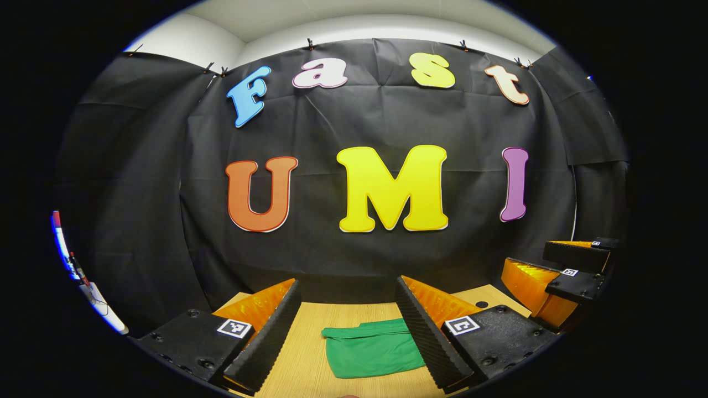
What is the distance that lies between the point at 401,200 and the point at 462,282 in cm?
40.5

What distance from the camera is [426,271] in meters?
0.473

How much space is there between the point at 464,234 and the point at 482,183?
18.6 centimetres

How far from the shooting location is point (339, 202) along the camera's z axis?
47.8 centimetres

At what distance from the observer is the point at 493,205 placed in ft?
1.403

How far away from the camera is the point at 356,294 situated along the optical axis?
0.491 m

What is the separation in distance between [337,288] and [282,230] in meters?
0.267

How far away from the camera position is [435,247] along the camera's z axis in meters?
0.472

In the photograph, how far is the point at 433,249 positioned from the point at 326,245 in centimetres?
31.7

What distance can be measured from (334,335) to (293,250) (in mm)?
313

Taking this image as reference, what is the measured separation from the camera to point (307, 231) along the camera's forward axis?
19.13 inches

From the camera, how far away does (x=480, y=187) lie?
17.21 inches

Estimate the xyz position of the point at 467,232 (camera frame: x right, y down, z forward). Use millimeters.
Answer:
(354, 109, 452)

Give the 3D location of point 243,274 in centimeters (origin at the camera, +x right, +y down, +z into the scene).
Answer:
(-38.6, 29.5, 49.9)

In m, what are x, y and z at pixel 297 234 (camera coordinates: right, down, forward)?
(-0.155, 0.108, 0.487)

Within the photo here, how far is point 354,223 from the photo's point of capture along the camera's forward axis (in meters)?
0.470

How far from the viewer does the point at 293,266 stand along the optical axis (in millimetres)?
491

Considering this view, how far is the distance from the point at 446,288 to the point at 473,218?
278 mm
